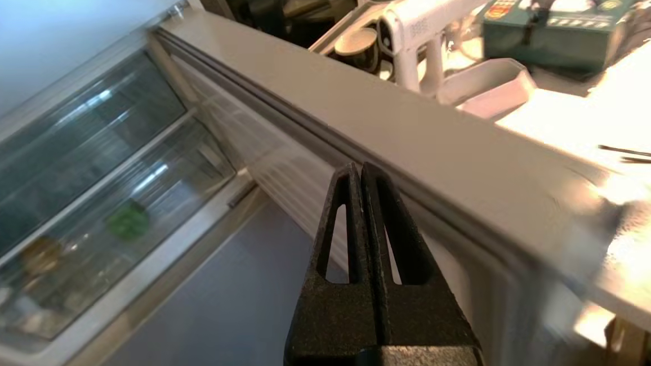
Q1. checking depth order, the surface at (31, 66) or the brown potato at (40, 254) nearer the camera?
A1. The surface at (31, 66)

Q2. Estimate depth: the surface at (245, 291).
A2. 0.836 m

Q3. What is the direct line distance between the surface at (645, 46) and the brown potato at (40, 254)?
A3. 1.114 m

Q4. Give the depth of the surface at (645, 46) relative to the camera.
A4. 0.662 m

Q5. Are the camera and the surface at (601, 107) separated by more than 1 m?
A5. No

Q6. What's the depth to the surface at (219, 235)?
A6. 0.768 m

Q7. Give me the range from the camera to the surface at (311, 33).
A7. 1.007 m

